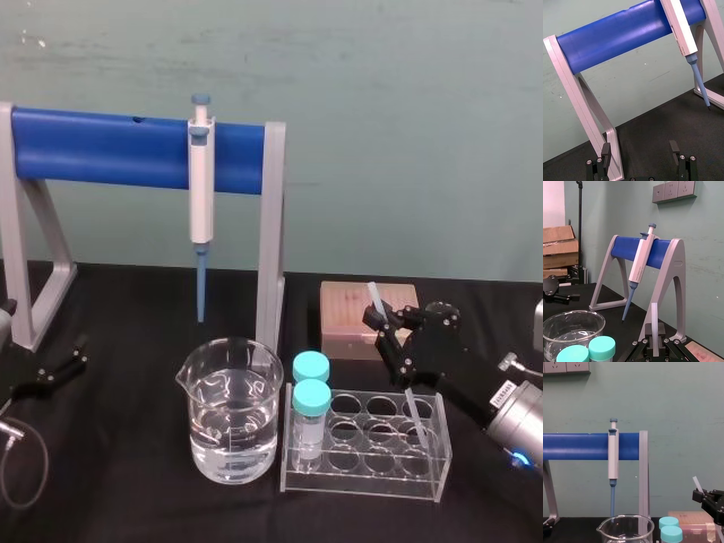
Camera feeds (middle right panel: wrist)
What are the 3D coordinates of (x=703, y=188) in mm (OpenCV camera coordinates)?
(309, -370, 633)

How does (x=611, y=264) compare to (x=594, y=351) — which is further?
(x=611, y=264)

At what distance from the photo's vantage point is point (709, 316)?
25.01 inches

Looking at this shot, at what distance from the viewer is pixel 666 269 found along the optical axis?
301mm

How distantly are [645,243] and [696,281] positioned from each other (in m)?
0.445

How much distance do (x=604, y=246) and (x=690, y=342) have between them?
1226 millimetres

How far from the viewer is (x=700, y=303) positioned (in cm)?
67.1

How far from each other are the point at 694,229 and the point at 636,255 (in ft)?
1.500

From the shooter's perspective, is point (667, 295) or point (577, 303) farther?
point (667, 295)

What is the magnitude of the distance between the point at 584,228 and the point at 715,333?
5.527ft

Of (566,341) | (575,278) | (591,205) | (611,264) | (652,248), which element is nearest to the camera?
(566,341)

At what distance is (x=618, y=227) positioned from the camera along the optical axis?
119.3 centimetres

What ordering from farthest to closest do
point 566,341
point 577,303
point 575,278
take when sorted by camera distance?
point 577,303 > point 575,278 > point 566,341

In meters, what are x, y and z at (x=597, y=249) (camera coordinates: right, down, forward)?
(-0.354, -0.225, 1.524)

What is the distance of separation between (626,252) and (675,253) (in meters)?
0.189

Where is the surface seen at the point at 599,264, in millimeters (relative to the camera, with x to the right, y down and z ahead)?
(-339, -70, 1522)

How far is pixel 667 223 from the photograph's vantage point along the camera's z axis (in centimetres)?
80.4

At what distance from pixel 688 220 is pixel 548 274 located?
1.530 m

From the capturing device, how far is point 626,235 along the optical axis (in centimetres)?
111.7

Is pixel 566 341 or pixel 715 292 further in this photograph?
pixel 715 292

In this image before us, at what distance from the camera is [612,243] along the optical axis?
1.711 feet

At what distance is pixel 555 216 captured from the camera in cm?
232.8

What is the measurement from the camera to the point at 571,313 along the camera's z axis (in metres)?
0.283
